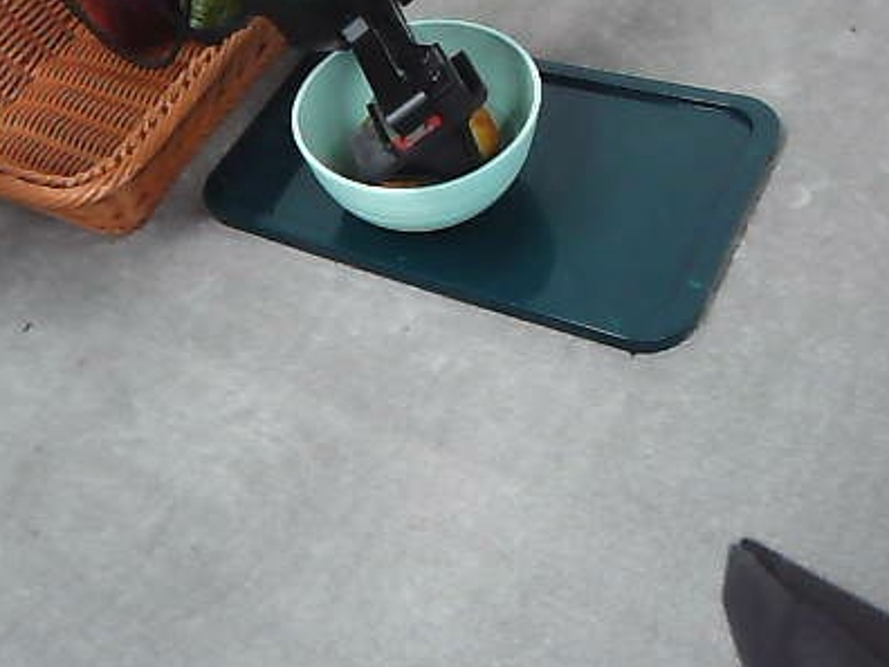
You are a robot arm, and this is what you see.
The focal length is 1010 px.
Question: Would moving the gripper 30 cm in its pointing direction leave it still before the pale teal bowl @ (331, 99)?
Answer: yes

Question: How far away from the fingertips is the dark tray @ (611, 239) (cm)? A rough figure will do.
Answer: 38 cm

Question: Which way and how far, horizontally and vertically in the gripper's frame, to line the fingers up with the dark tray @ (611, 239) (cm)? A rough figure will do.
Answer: 12 cm to the right, then 6 cm down

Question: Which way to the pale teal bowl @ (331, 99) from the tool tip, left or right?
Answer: left

